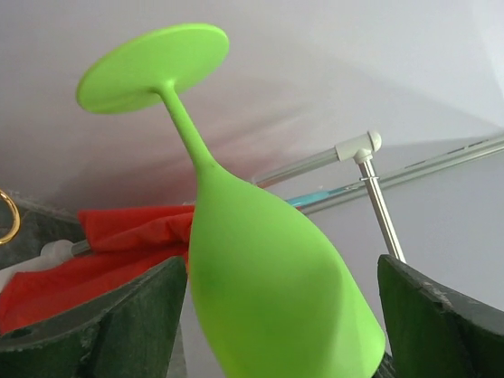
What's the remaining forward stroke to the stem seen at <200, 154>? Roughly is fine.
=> 5 centimetres.
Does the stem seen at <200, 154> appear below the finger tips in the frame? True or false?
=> False.
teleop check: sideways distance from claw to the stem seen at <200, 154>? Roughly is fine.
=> 4 centimetres to the left, approximately.
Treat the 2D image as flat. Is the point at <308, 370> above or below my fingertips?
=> In the 2D image, the point at <308, 370> is below the fingertips.
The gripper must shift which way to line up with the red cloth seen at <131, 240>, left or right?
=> Left.
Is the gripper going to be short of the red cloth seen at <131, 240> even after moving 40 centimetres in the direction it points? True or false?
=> False
